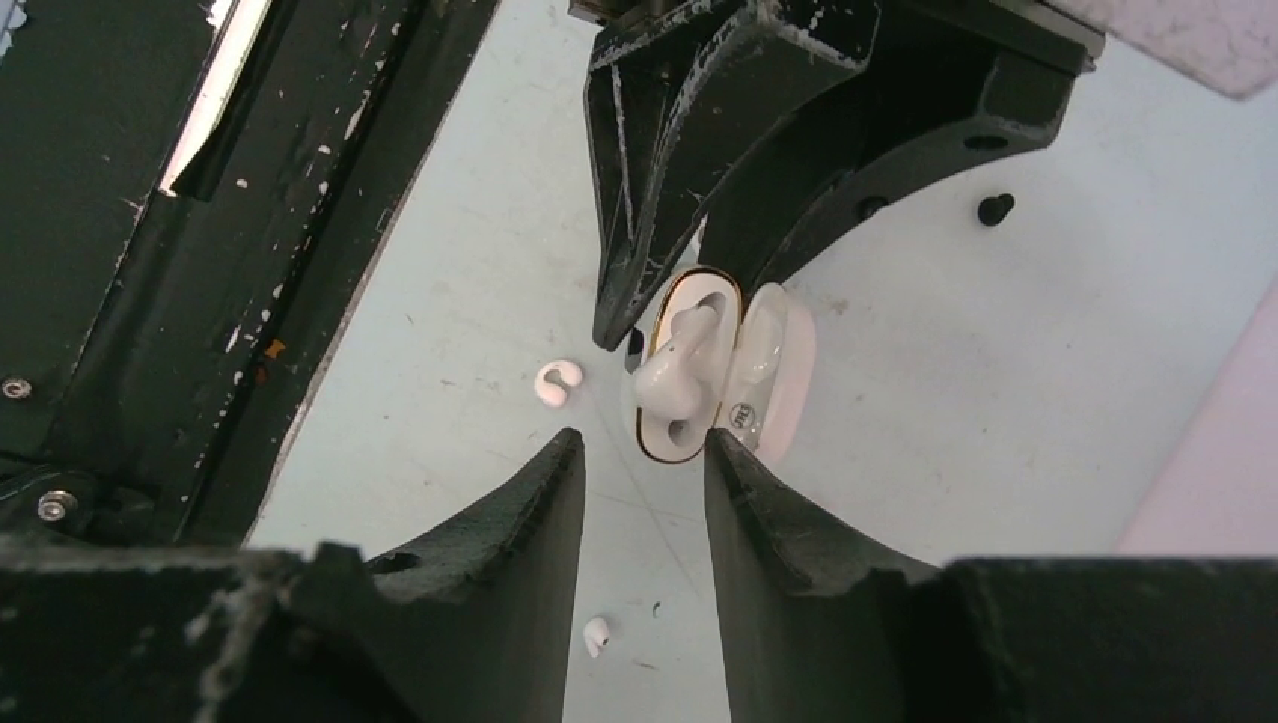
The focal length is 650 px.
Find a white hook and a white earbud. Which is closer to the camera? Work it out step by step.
White hook: at (552, 392), depth ≈ 36.5 cm
White earbud: at (668, 384), depth ≈ 15.8 cm
Depths: 15.8 < 36.5
Closer to the camera: white earbud
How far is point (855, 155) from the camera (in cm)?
13.9
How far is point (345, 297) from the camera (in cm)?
33.2
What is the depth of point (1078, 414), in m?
0.552
